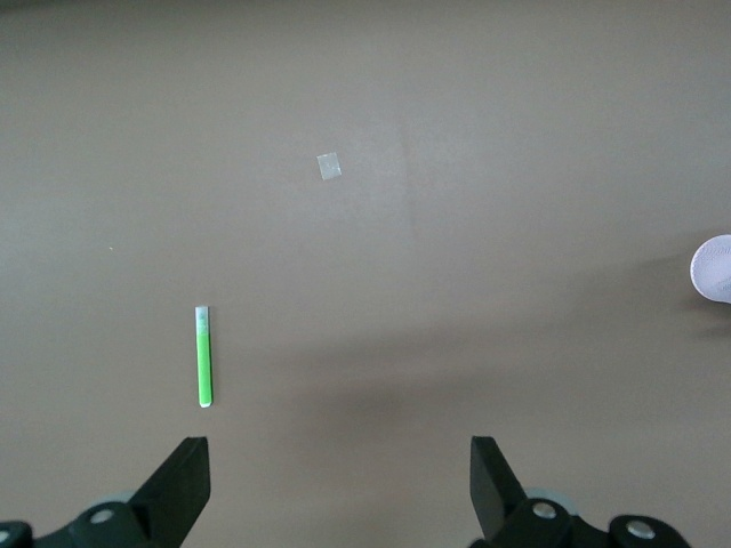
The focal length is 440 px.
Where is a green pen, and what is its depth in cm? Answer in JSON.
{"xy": [201, 311], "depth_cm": 56.7}
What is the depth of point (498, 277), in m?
0.546
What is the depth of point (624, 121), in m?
0.523
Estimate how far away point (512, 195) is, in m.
0.537
